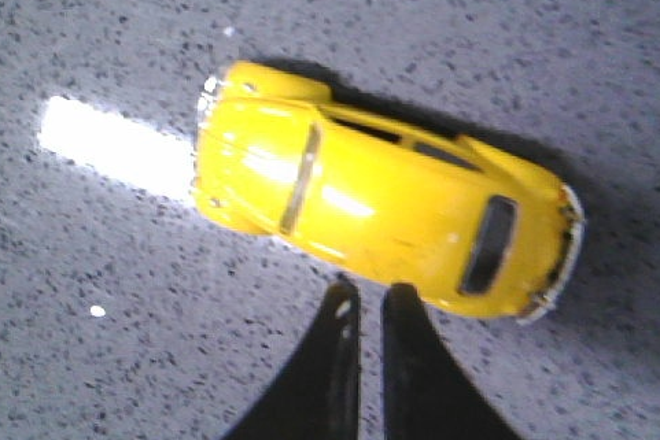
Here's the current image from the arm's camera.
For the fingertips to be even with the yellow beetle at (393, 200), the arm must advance 5.2 cm.
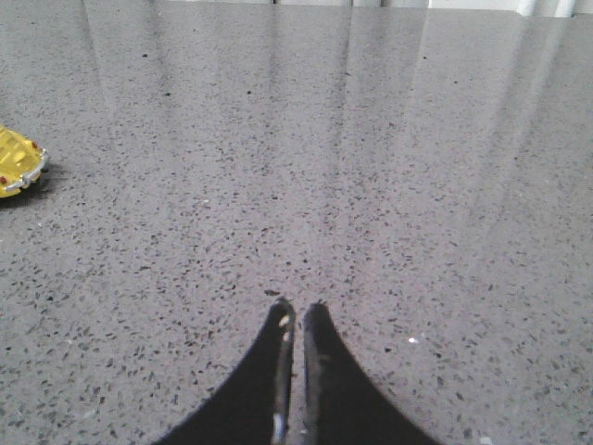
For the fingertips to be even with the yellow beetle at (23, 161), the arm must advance 12.4 cm.
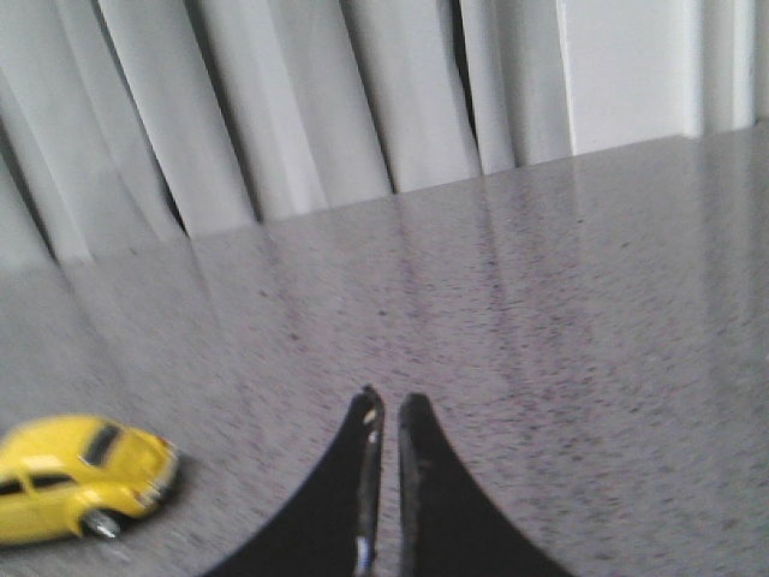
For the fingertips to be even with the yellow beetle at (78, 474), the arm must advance 10.8 cm.
